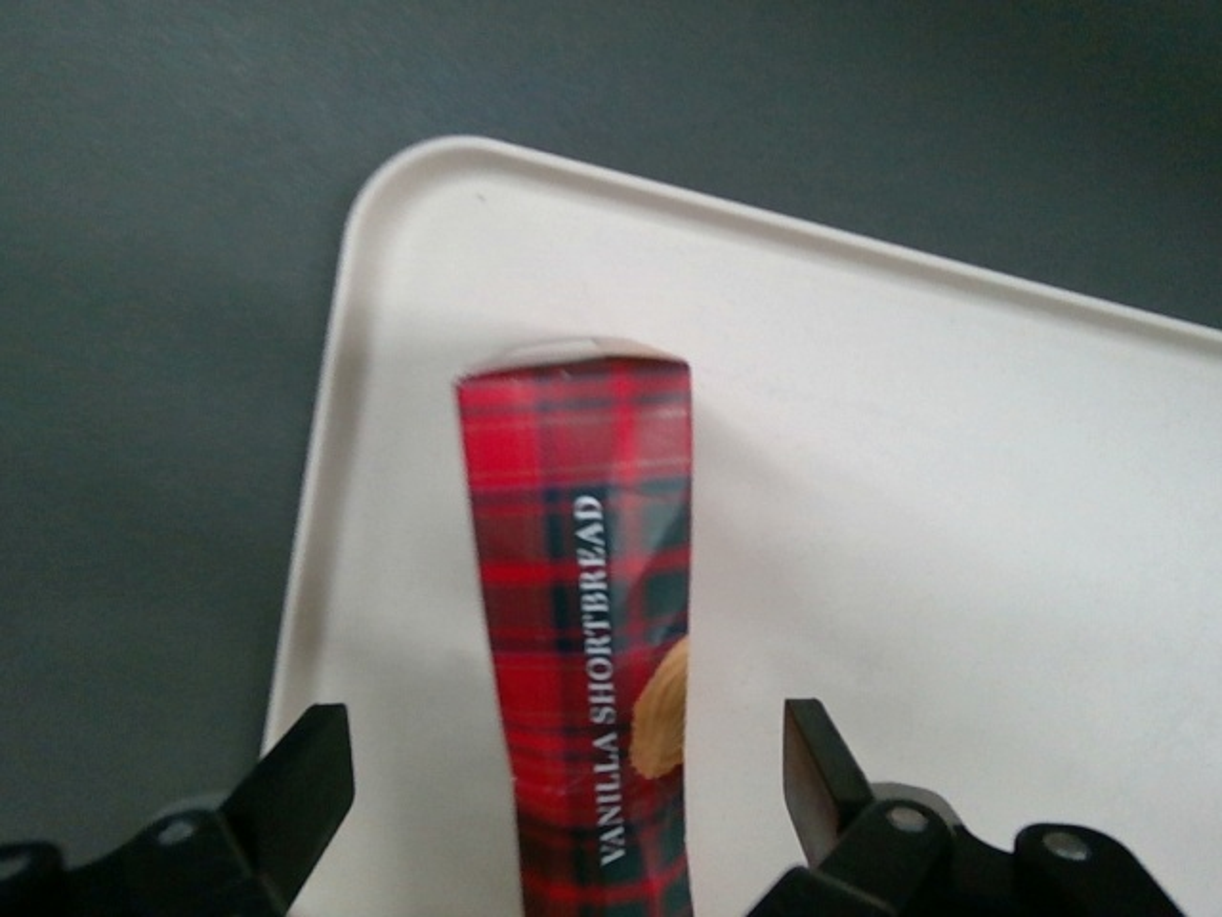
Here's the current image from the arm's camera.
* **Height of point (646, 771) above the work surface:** 11 centimeters
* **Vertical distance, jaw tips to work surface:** 7 centimeters
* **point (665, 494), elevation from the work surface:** 10 centimeters
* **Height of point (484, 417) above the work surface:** 10 centimeters
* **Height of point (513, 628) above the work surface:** 10 centimeters
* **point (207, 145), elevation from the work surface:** 0 centimeters
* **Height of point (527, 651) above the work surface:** 10 centimeters
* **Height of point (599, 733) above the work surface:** 11 centimeters
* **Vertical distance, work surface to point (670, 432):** 10 centimeters
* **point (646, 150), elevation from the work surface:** 0 centimeters
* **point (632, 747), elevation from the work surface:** 11 centimeters
